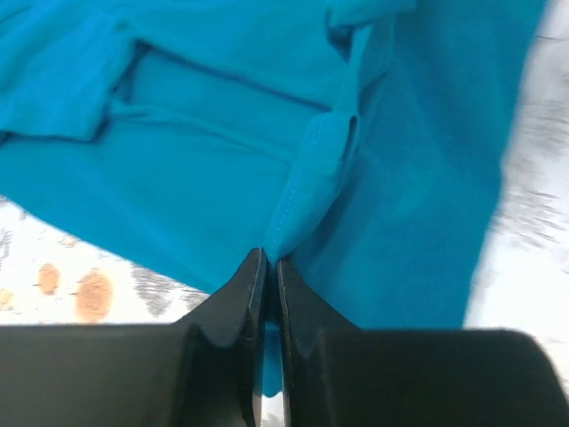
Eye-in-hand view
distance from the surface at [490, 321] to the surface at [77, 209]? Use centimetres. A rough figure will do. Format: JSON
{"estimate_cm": 25}

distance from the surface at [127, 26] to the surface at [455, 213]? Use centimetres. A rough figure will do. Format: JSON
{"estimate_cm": 23}

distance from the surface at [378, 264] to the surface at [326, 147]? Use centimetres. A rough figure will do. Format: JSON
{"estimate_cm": 7}

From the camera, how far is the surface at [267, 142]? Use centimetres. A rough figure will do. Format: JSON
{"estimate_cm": 22}

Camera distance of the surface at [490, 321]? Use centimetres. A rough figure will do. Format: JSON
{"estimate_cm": 19}

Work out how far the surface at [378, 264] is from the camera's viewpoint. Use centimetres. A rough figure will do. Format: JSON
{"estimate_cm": 18}

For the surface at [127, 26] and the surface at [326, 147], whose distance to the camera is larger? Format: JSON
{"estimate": "surface at [127, 26]"}

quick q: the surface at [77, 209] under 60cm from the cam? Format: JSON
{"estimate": true}

